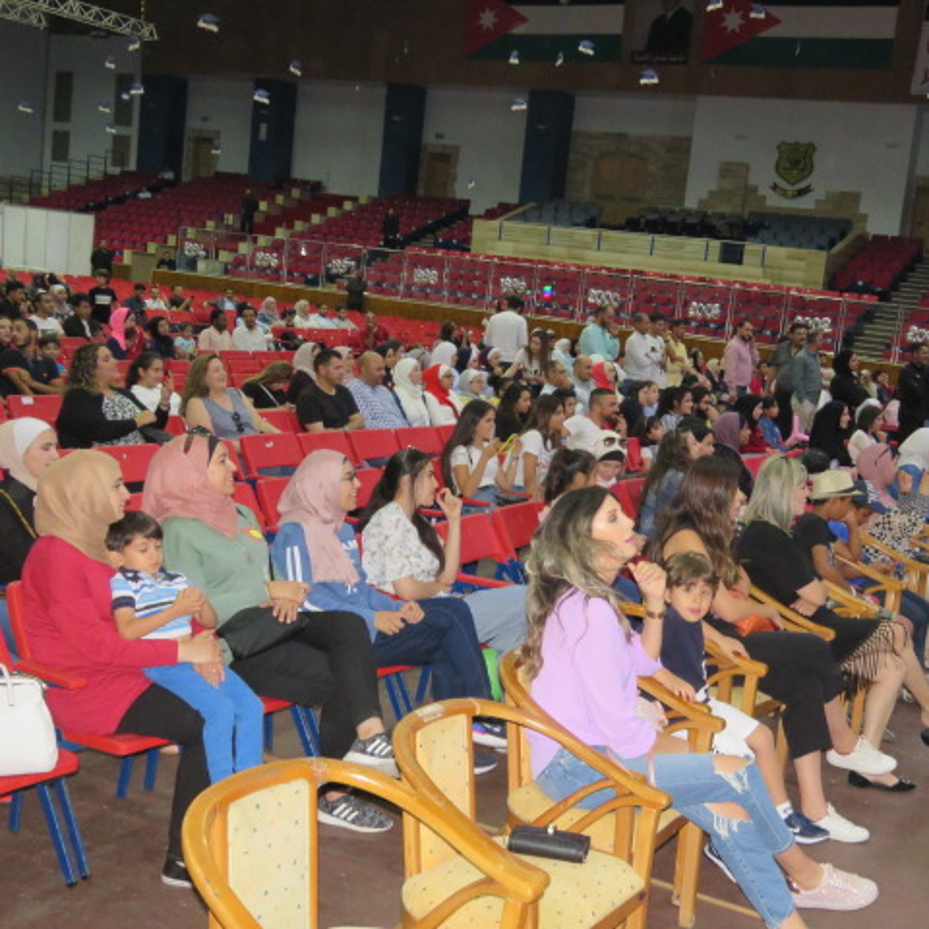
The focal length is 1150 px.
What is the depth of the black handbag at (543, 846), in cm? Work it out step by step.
Opposite edges: (506, 836), (590, 850)
Physical span ≈ 19.1 cm
Span in the image = sqrt((590 - 506)^2 + (850 - 836)^2) = 85 px
Distance = focal length * physical span / span in the image = 1150 * 19.1 / 85 = 258.4 cm
